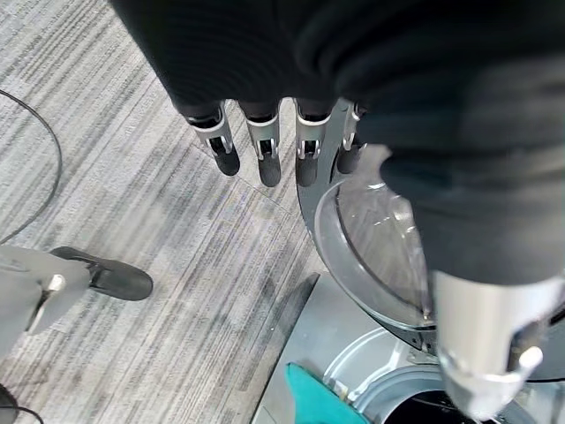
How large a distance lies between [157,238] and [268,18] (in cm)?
57.7

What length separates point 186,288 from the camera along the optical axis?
592mm

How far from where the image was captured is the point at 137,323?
1.798 ft

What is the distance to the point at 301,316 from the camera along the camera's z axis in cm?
73.0

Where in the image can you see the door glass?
(372,256)

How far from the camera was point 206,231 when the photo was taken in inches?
23.91

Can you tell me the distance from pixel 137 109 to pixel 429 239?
24.26 inches

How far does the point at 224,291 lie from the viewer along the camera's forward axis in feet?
2.083

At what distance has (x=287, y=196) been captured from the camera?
71.3 cm

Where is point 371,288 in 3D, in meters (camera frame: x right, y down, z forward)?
(0.118, 0.088, 0.397)

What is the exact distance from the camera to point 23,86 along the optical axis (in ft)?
1.491

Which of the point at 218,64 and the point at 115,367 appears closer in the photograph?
the point at 218,64

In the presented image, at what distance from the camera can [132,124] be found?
0.533 m

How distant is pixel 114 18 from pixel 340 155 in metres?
0.608

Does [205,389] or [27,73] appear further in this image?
[205,389]

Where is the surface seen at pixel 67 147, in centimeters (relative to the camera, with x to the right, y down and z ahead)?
(-38.9, -14.1, 48.7)

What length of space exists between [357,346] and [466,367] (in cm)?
52.7

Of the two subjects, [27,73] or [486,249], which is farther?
[27,73]
